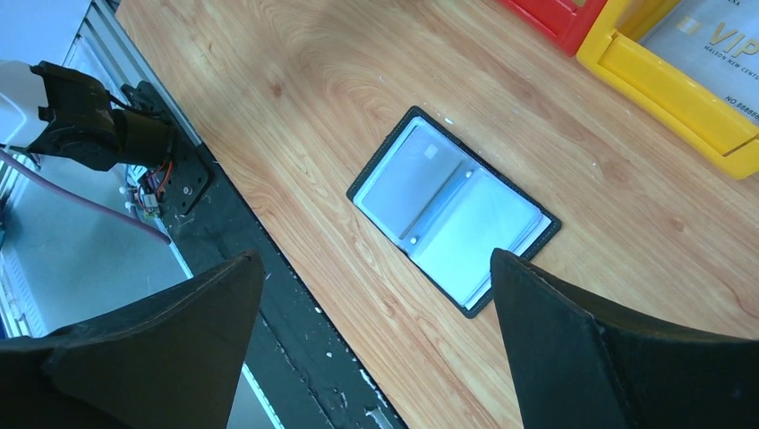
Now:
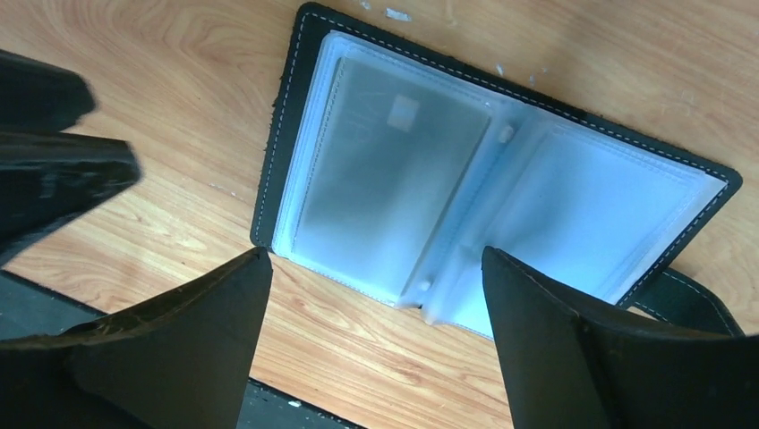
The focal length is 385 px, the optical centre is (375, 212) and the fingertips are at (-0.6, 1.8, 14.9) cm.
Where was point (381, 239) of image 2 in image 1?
[404, 208]
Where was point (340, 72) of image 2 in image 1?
[414, 130]
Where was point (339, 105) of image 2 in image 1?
[409, 141]
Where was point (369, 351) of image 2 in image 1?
[374, 283]
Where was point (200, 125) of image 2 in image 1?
[357, 139]
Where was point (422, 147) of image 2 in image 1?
[433, 168]
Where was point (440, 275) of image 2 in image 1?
[422, 237]
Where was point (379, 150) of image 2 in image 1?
[416, 163]
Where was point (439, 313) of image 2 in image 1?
[417, 259]
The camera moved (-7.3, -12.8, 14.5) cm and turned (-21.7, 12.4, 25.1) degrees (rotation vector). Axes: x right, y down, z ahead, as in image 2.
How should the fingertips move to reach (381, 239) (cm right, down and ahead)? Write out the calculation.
Match in image 1: (404, 208)
Lens distortion: small
With the camera's turn undone = (404, 208) rotated by (21.7, -12.4, -25.1) degrees = (282, 64)
Shift in y = 64 - 239 = -175 px
Pixels from centre = 64 - 212 = -148 px
Depth = (focal length × move down - pixels from centre × move ahead) / shift = (385 × (-12.8) - (-148) × 14.5) / (-175) = (-4928 - (-2146)) / (-175) = -2782 / (-175) = 15.9 cm
Right of the camera = (x - centre x) × depth / focal length = (381 - 375) × 15.9 / 385 = 0.2 cm
Down from the camera = (y - centre y) × depth / focal length = (239 - 212) × 15.9 / 385 = 1.1 cm
From the fingertips = (right, down, depth) - fingertips = (0.2, 1.1, 15.9) - (-0.6, 1.8, 14.9) = (0.8, -0.7, 1.0) cm
Between the fingers? maybe
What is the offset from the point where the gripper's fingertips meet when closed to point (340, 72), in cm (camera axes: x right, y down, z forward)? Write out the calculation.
Match in image 1: (414, 130)
Lens distortion: small
With the camera's turn undone = (414, 130) rotated by (21.7, -12.4, -25.1) degrees = (249, -34)
Shift in y = -34 - 72 = -106 px
Pixels from centre = -34 - 212 = -246 px
Depth = (focal length × move down - pixels from centre × move ahead) / shift = (385 × (-12.8) - (-246) × 14.5) / (-106) = (-4928 - (-3567)) / (-106) = -1361 / (-106) = 12.8 cm
Right of the camera = (x - centre x) × depth / focal length = (340 - 375) × 12.8 / 385 = -1.2 cm
Down from the camera = (y - centre y) × depth / focal length = (72 - 212) × 12.8 / 385 = -4.7 cm
From the fingertips = (right, down, depth) - fingertips = (-1.2, -4.7, 12.8) - (-0.6, 1.8, 14.9) = (-0.6, -6.5, -2.1) cm
Between the fingers? no
